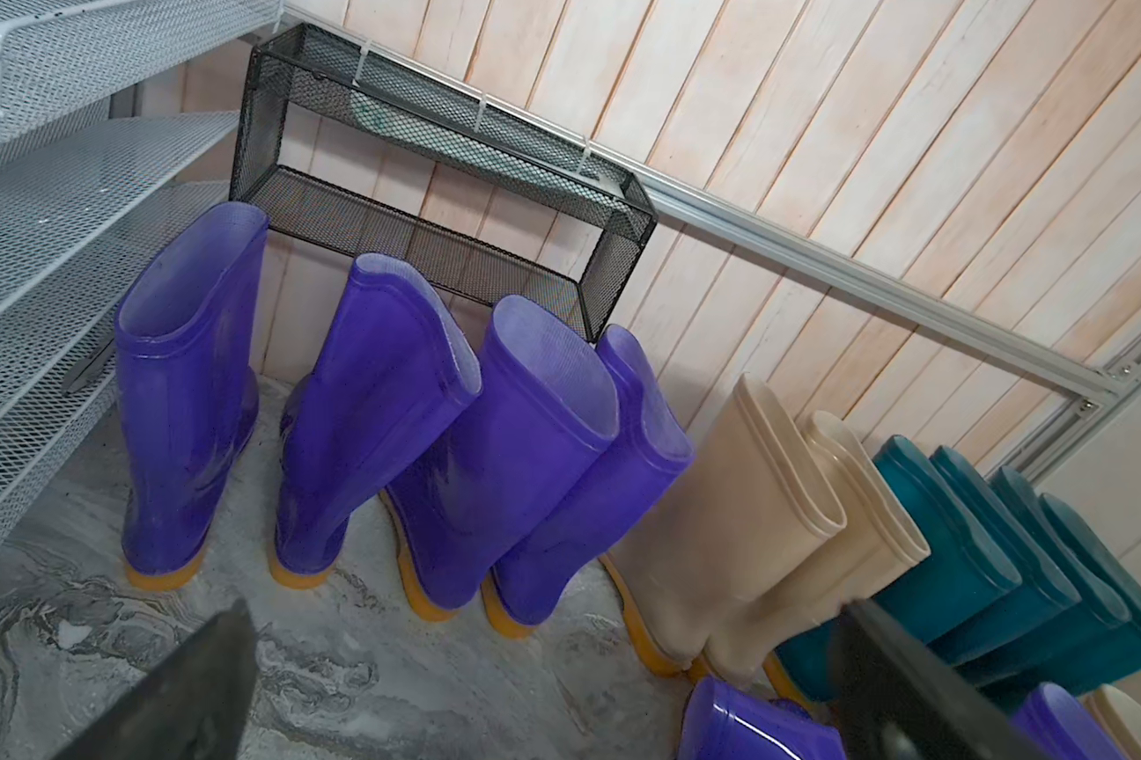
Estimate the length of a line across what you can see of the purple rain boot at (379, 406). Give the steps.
Physical size: about 26.8 cm
Endpoints: (294, 588), (434, 291)
Size in pixels = sqrt((434 - 294)^2 + (588 - 291)^2) = 328 px
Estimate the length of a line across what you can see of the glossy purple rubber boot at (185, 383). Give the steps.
Physical size: about 27.9 cm
Endpoints: (175, 587), (193, 222)
Size in pixels = sqrt((193 - 175)^2 + (587 - 222)^2) = 365 px
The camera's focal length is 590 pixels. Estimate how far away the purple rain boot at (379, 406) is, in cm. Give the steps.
Distance = focal length * physical size / size in pixels = 590 * 26.8 / 328 = 48.2 cm
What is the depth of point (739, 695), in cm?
43.0
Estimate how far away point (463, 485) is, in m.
0.498
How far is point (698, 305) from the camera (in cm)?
71.3
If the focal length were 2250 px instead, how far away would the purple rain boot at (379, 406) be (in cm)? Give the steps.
Distance = focal length * physical size / size in pixels = 2250 * 26.8 / 328 = 183.8 cm
